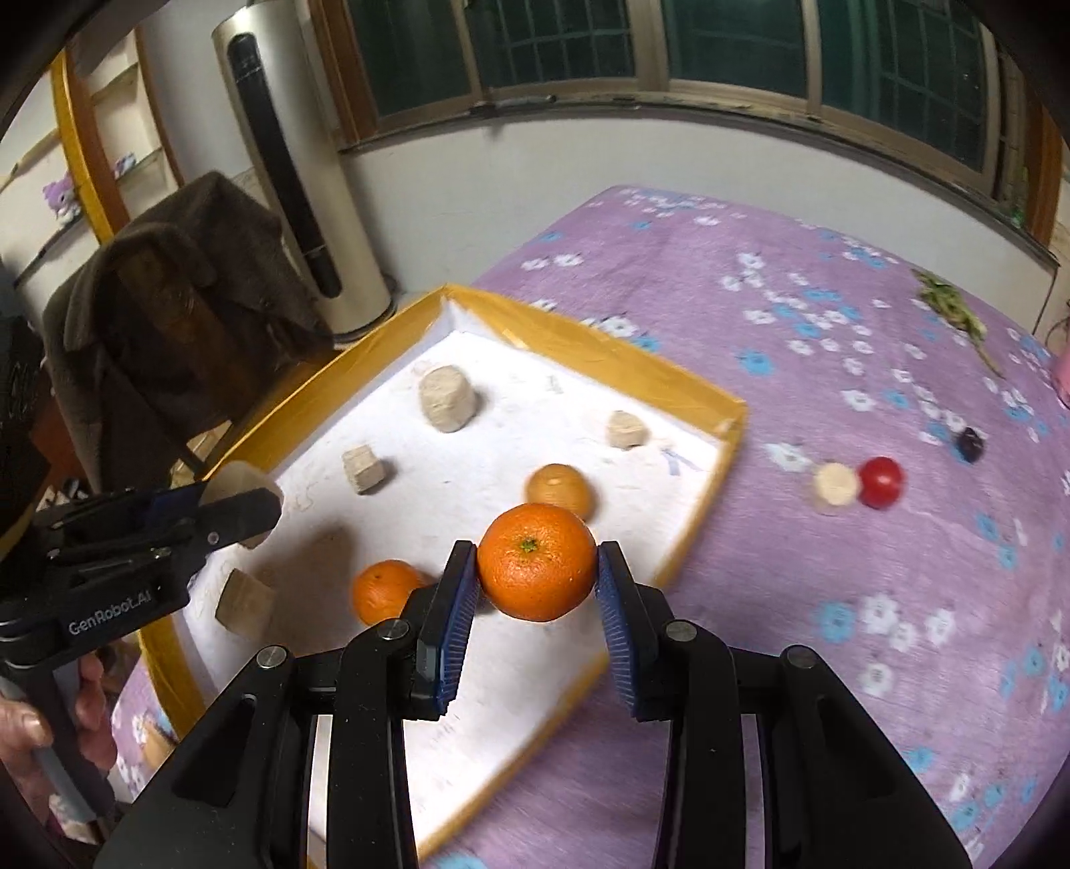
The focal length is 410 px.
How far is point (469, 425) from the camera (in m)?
0.250
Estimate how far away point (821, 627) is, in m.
0.145
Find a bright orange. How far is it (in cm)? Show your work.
Position in the image: (536, 556)
Opposite edges: (477, 562), (595, 562)
Span in the image = 595 − 477 = 118 px
Actual span ≈ 3.2 cm
Depth = focal length × actual span ÷ span in the image = 410 × 3.2 ÷ 118 = 11.1 cm
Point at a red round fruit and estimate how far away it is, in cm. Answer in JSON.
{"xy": [882, 478], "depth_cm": 16.2}
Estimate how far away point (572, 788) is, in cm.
12.4
